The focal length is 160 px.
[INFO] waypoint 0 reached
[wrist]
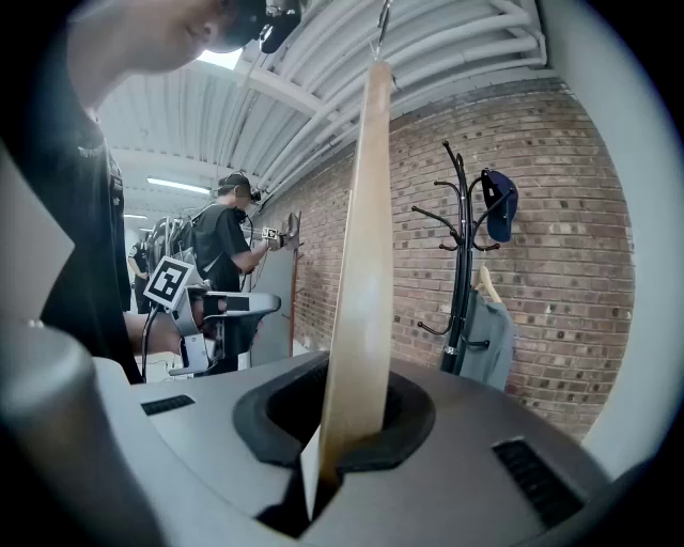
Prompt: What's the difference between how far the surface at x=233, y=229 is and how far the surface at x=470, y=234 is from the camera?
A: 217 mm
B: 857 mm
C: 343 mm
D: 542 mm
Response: A

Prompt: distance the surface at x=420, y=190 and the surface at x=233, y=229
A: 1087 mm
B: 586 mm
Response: A

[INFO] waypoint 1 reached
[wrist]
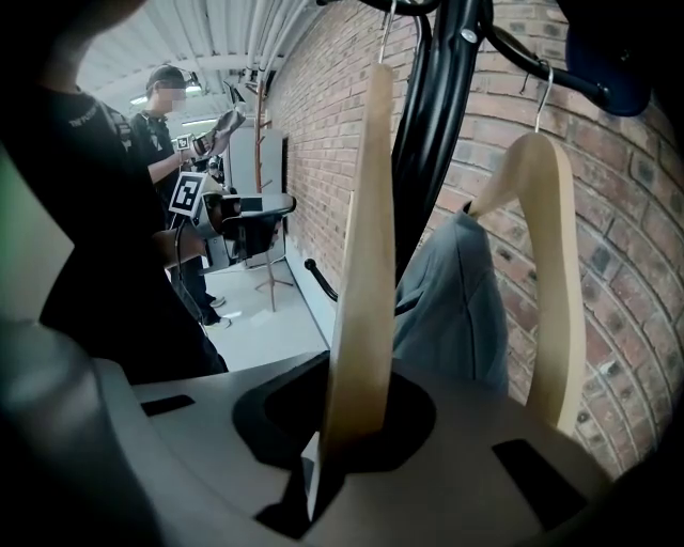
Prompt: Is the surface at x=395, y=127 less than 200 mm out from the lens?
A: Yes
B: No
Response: B

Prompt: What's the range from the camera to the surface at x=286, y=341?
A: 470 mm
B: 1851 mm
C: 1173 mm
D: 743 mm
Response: C

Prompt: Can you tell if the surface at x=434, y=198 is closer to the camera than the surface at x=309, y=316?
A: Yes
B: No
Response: A

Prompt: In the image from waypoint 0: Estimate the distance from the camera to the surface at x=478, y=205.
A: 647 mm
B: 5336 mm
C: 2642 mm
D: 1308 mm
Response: A

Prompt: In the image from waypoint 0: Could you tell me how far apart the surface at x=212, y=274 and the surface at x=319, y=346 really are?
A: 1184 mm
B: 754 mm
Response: A

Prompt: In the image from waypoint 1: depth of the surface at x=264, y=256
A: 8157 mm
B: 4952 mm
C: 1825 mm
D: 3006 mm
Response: C

